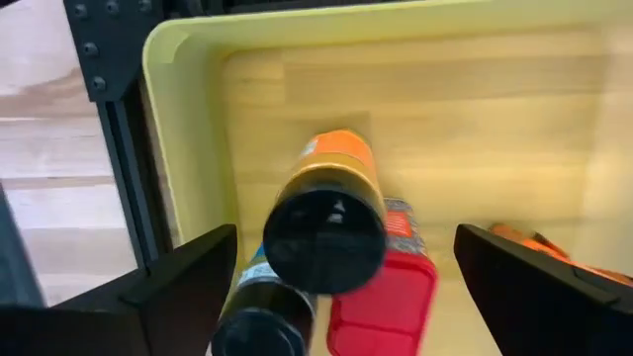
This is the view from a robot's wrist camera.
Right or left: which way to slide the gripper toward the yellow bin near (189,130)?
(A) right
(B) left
(B) left
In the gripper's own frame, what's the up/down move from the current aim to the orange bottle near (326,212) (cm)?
Up by 1cm
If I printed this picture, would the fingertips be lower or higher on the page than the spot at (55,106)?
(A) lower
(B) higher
(A) lower
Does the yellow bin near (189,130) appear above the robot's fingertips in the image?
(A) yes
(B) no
(A) yes
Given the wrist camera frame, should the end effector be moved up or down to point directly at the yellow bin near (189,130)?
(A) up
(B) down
(A) up
